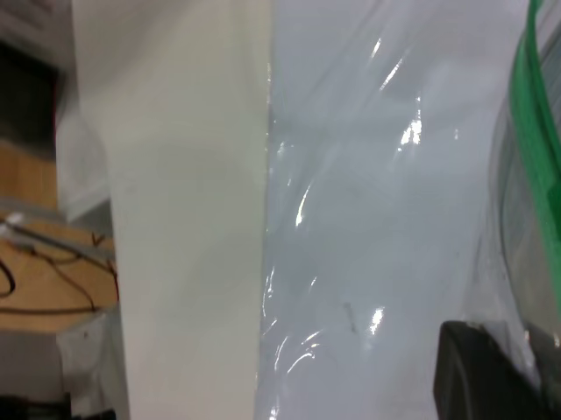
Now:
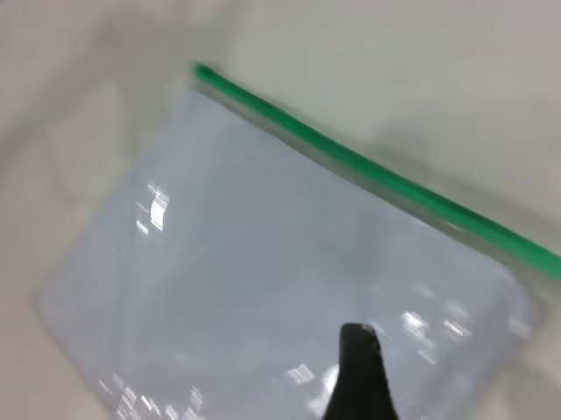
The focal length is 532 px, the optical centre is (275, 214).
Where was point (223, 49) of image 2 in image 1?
out of view
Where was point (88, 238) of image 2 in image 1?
[302, 61]
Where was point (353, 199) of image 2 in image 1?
out of view
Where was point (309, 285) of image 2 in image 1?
out of view
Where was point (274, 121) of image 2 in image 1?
out of view
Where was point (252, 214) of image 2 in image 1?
out of view
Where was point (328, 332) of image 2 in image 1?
out of view
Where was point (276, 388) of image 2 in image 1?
out of view
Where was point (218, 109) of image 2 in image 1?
out of view
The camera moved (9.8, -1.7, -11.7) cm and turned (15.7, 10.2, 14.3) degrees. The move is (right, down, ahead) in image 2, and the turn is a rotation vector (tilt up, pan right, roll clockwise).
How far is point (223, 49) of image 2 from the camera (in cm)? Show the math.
Same point in image 1: out of view, so can't triangulate
Depth by eye ≈ 41.7 cm
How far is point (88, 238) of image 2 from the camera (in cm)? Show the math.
Same point in image 1: (302, 61)
Lens distortion: small
Without the rotation = (302, 61) rotated by (-15.7, -10.2, -14.3) degrees = (188, 219)
Disparity in x = 188 − 88 = 100 px
Pixels from centre = 188 − 275 = -87 px
Depth = (focal length × move right − pixels from centre × move ahead) / disparity = (532 × 9.8 − (-87) × (-11.7)) / 100 = (5213.6 − 1017.9) / 100 = 4195.7 / 100 = 42.0 cm
